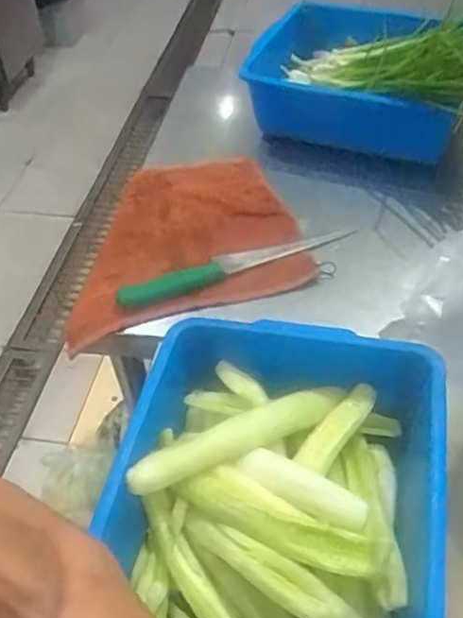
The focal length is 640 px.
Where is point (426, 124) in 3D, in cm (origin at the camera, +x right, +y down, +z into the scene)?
(23.0, -21.8, 77.5)

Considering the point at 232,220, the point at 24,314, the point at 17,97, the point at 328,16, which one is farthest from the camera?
the point at 17,97

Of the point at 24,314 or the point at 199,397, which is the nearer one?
the point at 199,397

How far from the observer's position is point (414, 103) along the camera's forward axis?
0.770m

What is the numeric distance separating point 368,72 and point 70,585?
812 mm

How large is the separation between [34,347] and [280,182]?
1.230 meters

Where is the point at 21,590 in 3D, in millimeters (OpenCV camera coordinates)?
(-88, 117, 263)

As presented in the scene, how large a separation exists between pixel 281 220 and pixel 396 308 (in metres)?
0.210

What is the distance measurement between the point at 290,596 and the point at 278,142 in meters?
0.677

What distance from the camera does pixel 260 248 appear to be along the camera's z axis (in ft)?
2.458

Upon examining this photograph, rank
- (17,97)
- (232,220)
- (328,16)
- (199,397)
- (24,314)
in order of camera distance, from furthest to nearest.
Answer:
(17,97)
(24,314)
(328,16)
(232,220)
(199,397)

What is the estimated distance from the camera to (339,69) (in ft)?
3.035

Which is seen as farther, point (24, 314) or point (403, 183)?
point (24, 314)

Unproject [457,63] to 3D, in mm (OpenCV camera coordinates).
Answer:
(252, -273, 736)

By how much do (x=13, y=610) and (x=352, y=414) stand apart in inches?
13.77

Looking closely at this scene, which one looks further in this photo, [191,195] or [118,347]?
[191,195]

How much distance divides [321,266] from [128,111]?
6.879 feet

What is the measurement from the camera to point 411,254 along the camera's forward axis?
0.723 metres

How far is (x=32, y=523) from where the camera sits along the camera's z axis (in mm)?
281

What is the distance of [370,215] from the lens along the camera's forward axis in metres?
0.818

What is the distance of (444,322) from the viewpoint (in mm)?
613

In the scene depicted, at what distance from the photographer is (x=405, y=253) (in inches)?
28.59

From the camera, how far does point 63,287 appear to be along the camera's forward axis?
2069mm
